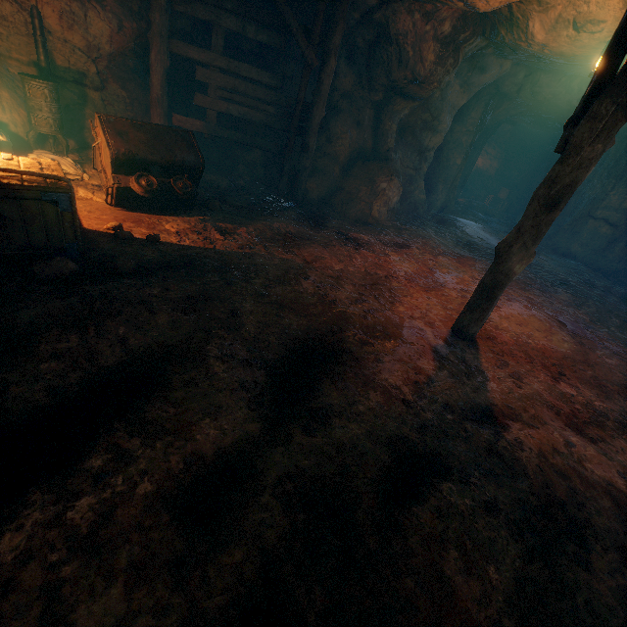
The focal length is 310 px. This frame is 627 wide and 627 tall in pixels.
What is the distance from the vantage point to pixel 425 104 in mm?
9625

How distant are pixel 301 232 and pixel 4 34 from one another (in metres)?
6.47

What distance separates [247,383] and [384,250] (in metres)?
5.13

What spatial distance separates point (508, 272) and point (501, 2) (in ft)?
16.6

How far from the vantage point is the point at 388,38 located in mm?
7605

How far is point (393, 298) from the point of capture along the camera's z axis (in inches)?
207

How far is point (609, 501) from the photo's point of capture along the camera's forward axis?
282cm

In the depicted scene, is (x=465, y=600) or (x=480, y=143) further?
(x=480, y=143)

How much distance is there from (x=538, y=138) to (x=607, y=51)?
1976 centimetres

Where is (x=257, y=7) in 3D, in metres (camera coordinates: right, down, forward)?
(-1.15, -6.24, 6.39)

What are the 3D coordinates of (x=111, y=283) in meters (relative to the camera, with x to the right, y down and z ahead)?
(-2.22, -0.33, 3.44)

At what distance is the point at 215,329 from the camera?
3256 millimetres

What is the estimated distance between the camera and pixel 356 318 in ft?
14.4

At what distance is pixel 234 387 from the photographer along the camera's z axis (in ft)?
9.02

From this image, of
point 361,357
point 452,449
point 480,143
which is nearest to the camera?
point 452,449

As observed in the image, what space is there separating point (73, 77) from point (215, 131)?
2944 mm

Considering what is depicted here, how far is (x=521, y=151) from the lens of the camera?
19.3 meters

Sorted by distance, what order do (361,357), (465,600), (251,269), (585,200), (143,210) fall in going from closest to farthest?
(465,600)
(361,357)
(251,269)
(143,210)
(585,200)

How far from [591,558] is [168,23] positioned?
9890 millimetres

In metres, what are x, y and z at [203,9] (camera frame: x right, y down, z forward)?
(-2.22, -6.12, 6.30)

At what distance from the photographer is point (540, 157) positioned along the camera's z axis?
62.6 ft

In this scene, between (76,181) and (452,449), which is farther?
(76,181)
